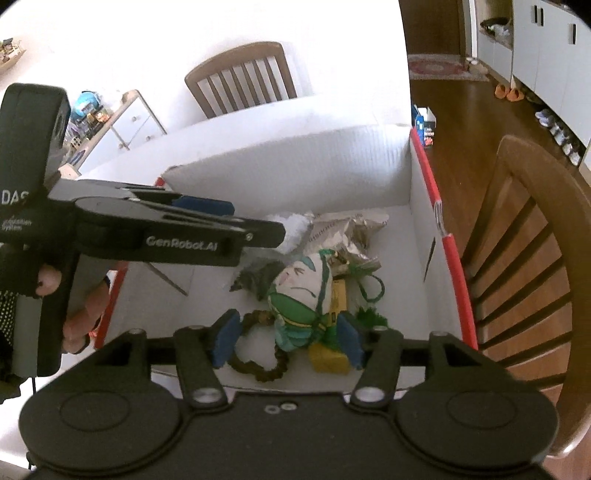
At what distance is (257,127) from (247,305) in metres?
0.352

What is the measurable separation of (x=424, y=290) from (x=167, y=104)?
1418 millimetres

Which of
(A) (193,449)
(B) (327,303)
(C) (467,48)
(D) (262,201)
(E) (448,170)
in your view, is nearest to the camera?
(A) (193,449)

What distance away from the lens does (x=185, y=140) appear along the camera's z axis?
21.65 inches

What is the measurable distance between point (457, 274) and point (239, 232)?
0.122m

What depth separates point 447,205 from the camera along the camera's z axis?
43.19 inches

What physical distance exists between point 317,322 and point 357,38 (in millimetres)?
1179

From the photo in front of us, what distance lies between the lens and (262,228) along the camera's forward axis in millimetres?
169

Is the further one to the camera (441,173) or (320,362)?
(441,173)

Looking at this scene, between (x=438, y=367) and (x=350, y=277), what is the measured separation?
192 millimetres

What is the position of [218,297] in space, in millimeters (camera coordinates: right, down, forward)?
(-80, 48, 296)

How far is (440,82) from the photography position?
1682 mm

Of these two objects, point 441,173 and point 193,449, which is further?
point 441,173

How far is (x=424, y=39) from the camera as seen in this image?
1771 millimetres

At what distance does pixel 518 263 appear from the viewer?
34.2cm

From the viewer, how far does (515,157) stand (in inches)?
11.25

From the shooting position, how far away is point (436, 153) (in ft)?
4.204

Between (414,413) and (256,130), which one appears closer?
(414,413)

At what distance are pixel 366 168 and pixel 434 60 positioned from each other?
2.689 meters

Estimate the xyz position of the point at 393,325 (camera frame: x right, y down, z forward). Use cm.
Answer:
(9.2, 6.4, 22.8)

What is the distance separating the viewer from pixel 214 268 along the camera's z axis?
32.0 centimetres

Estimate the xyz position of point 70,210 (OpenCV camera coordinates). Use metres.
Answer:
(-0.093, -0.018, 0.087)

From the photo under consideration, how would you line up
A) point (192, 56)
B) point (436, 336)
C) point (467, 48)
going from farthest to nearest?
point (467, 48) → point (192, 56) → point (436, 336)
